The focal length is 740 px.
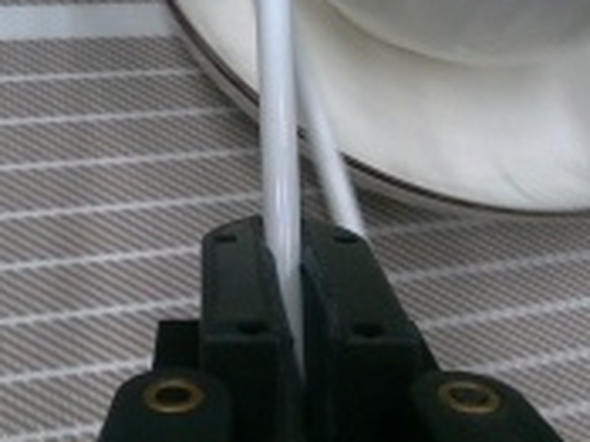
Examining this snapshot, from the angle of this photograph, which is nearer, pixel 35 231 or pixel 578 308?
pixel 35 231

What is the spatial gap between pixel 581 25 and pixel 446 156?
48mm

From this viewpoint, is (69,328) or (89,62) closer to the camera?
(69,328)

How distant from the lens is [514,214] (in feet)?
0.540

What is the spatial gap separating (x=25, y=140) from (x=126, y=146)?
0.025m

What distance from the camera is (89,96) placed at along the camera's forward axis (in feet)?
0.599

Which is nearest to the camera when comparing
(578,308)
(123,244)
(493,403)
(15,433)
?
(493,403)

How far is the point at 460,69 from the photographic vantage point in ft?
0.695

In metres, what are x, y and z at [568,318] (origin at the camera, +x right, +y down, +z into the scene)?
(0.068, 0.025, 0.194)

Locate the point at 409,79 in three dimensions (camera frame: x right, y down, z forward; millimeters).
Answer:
(30, -38, 207)

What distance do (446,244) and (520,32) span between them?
57 millimetres

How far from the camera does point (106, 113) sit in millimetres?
182

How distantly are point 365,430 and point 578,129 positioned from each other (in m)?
0.160

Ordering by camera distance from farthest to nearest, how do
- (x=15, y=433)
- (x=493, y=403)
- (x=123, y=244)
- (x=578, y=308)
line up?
(x=578, y=308)
(x=123, y=244)
(x=15, y=433)
(x=493, y=403)

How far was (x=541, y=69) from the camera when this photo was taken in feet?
0.718

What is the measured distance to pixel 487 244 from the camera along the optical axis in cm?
19.7

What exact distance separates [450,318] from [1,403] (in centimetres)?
10.7

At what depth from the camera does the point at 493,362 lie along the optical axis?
0.599 ft

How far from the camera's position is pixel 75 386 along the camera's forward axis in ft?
0.496

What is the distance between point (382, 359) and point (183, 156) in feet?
0.394

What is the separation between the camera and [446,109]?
8.10 inches

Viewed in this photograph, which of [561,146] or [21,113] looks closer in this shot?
[21,113]

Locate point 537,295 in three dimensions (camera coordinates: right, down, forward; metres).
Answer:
(0.061, 0.019, 0.195)
